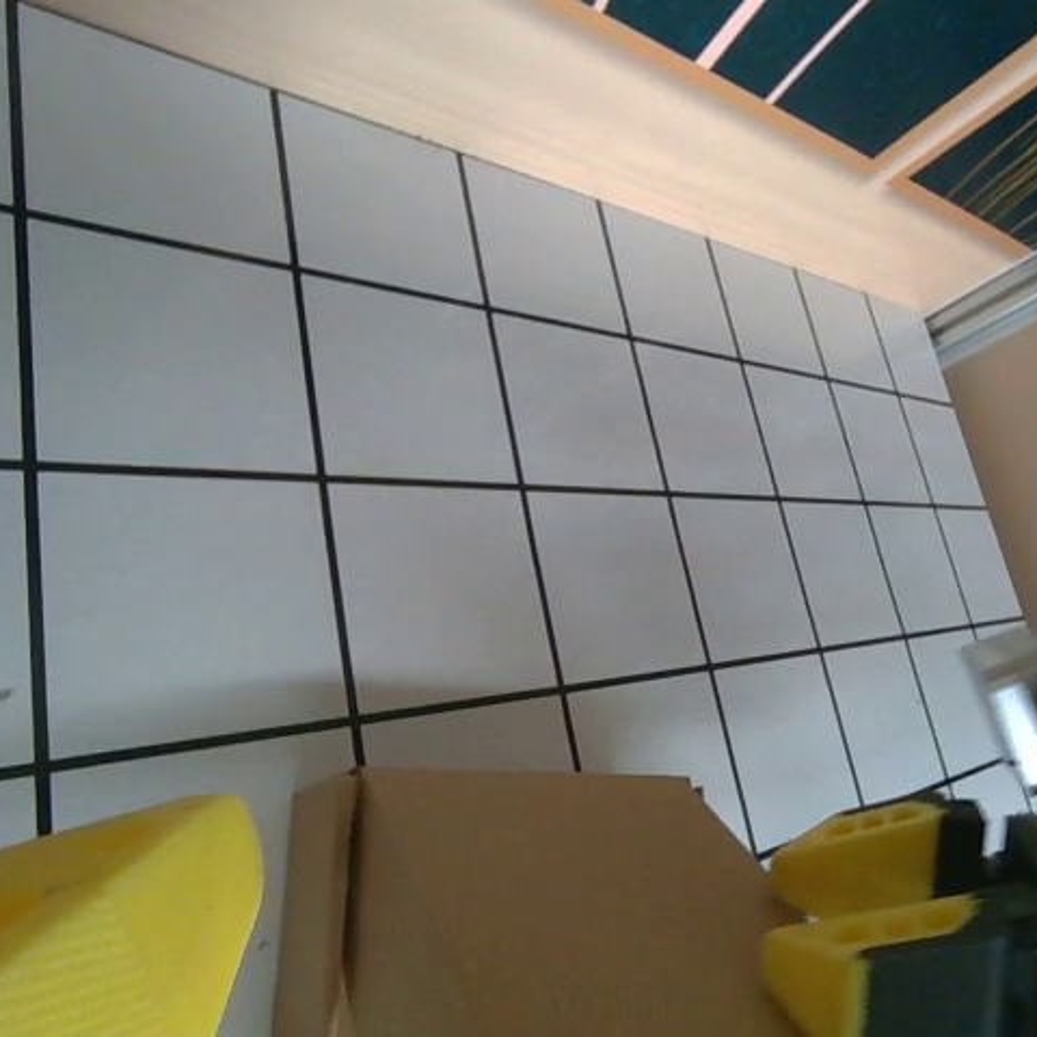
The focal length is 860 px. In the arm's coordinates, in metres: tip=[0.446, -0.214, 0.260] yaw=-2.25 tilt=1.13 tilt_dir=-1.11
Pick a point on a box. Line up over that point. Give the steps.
Box: at (543, 908)
Going straight down, the gripper lands at: (114, 928)
Error right in the image ≈ 0.092 m
Error up in the image ≈ 0.006 m
Image right, in the arm's axes = (cos(yaw), sin(yaw)) = (cos(-2.25), sin(-2.25)) = (-0.628, -0.778)
Image up, in the arm's axes = (-sin(yaw), cos(yaw)) = (0.778, -0.628)
Move = error right · image right + error up · image up = 0.092 · (-0.628, -0.778) + 0.006 · (0.778, -0.628) = (-0.053, -0.075) m
Goal = tip + move = (0.446, -0.214) + (-0.053, -0.075) = (0.393, -0.289) m
Length of the move = √((-0.053)² + (-0.075)²) = 0.092 m
Lined up before the move (within 0.02 m)? 0.092 ≥ 0.02, so no
